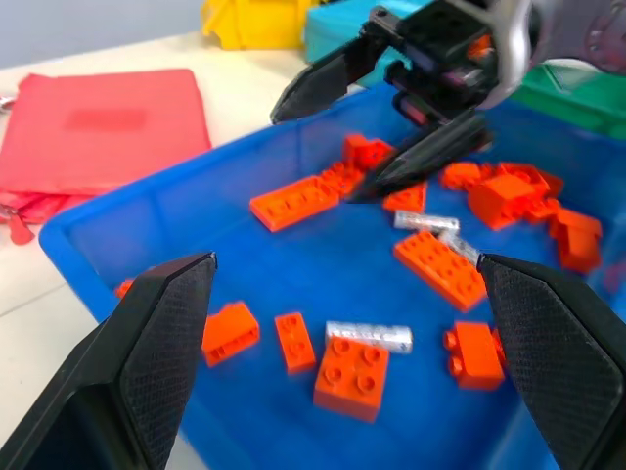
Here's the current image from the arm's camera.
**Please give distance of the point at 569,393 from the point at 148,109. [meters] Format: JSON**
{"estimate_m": 0.406}

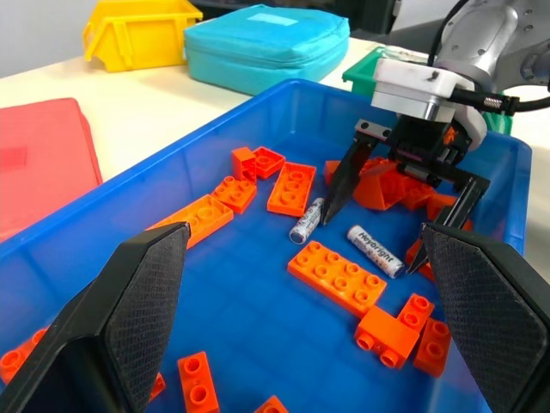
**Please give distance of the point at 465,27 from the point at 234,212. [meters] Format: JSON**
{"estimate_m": 0.215}

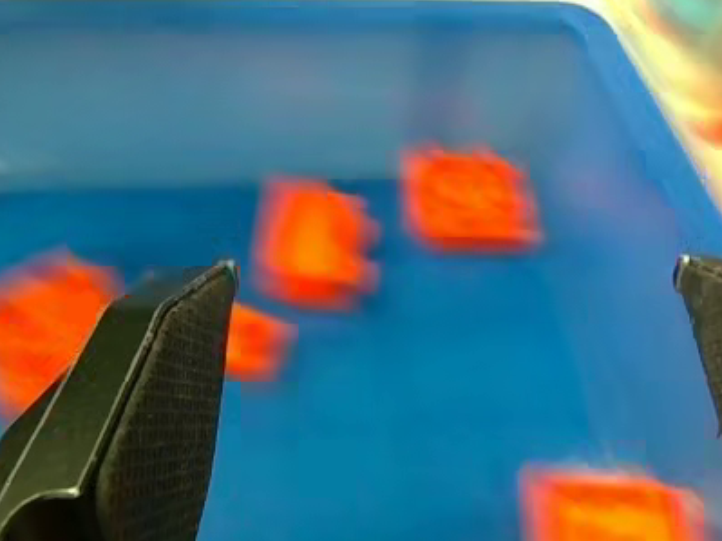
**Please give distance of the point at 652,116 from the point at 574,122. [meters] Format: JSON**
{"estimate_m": 0.025}

